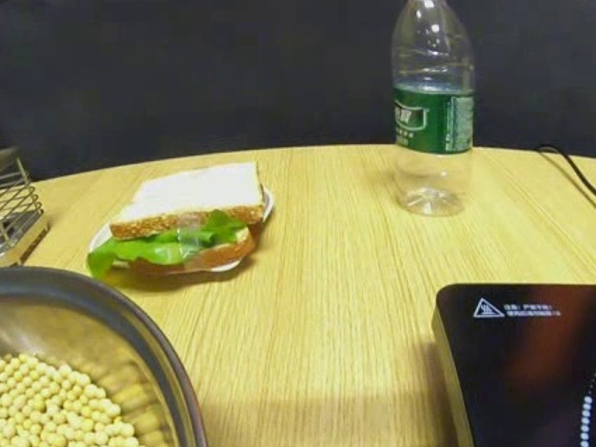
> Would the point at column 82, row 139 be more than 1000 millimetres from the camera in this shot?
no
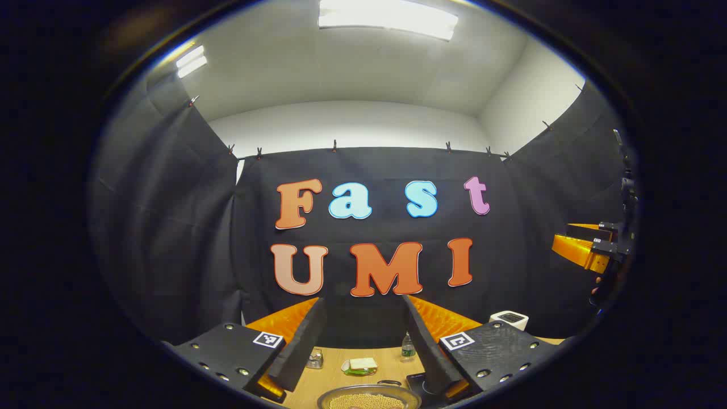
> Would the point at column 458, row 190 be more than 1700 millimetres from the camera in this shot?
no
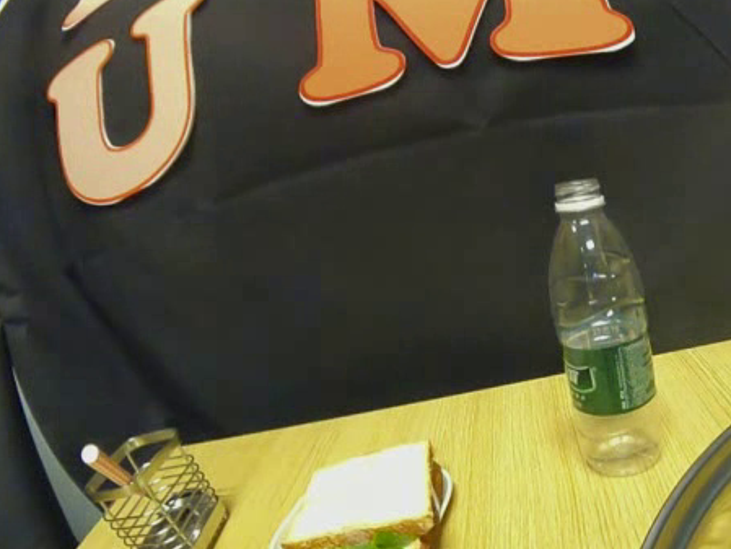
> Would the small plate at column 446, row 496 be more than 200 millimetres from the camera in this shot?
yes
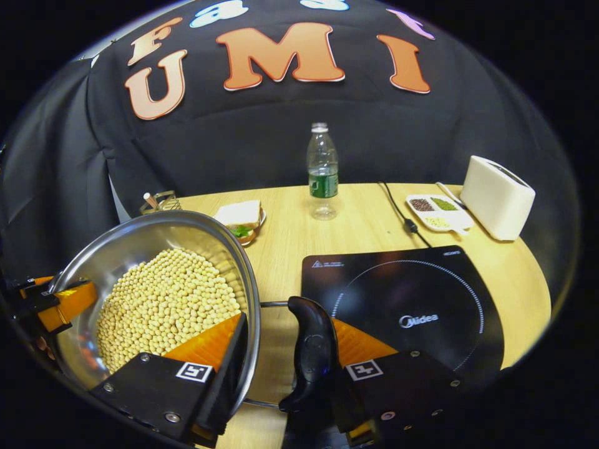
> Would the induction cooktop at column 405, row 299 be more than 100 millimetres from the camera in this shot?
yes
